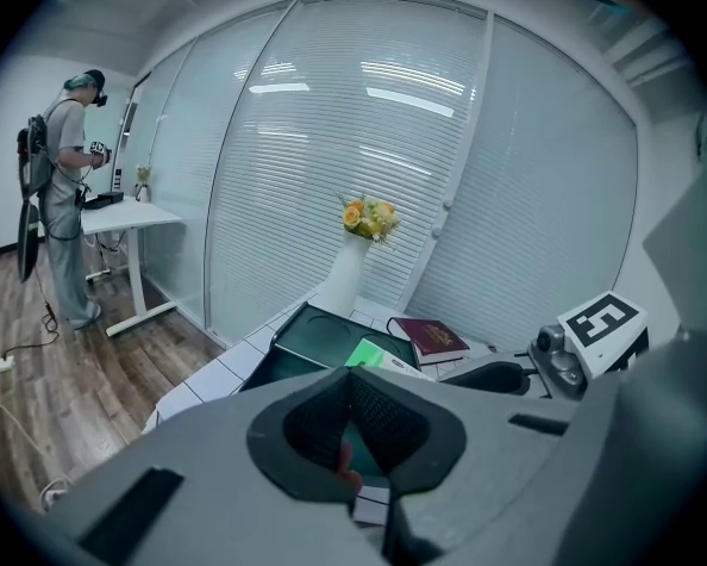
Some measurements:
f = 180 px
In terms of distance from the camera, does the spot at pixel (373,359) exceed the spot at pixel (467,313)? No.
Is the spot at pixel (266,211) more than 200 cm from where the picture was taken? No.
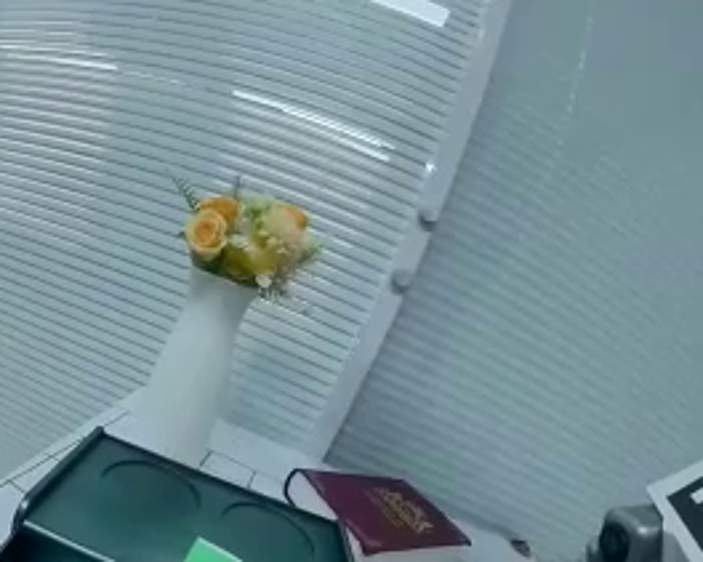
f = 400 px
In terms of distance from the camera, does the spot at pixel (59,323) exceed the spot at pixel (493,89)? No.
Is the spot at pixel (469,358) more than 40 cm from where the picture was taken? Yes.
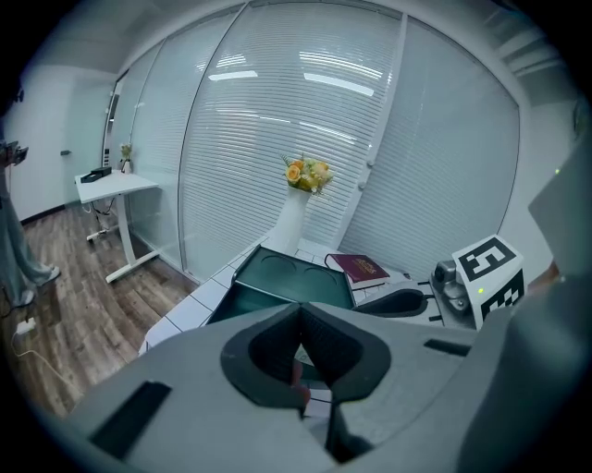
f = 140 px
In terms of distance from the camera, does the spot at pixel (295,111) exceed the spot at pixel (215,285)? Yes.
Is the spot at pixel (395,255) more than 110 cm from where the picture was taken? No.
